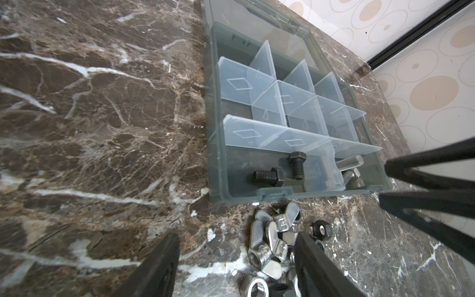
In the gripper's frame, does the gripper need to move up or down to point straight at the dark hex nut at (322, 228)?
down
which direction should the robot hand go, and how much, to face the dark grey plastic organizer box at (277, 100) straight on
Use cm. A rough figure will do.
right: 5, up: 5
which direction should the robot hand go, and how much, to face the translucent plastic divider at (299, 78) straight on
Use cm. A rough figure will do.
right: 10, up: 6
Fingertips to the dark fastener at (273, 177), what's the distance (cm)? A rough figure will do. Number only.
11
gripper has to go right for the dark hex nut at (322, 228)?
Yep
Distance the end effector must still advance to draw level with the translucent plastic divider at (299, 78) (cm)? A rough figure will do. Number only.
22
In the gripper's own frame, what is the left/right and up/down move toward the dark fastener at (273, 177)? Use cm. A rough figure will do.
right: 5, down: 3
